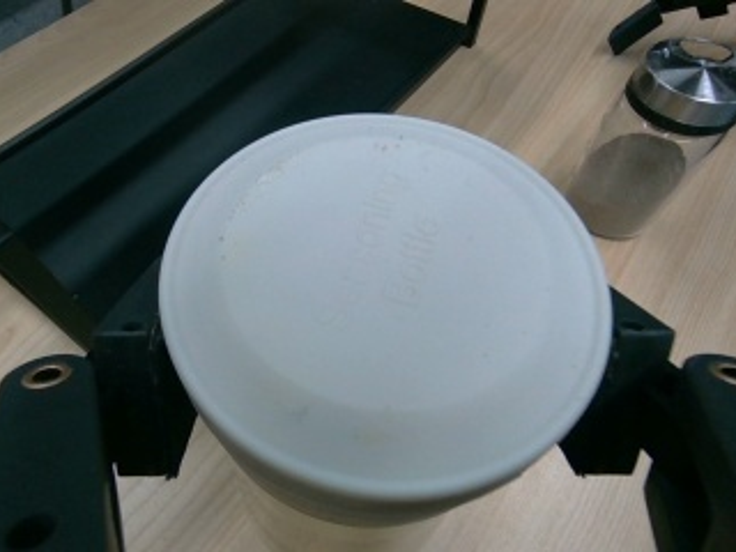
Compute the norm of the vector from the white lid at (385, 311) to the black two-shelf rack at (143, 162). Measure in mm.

331 mm

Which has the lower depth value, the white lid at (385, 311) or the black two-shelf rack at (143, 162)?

The white lid

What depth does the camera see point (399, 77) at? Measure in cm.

42.5 cm

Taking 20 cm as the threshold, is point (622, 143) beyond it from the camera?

Yes

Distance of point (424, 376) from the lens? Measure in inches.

2.8 in

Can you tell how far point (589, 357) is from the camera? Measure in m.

0.075 m

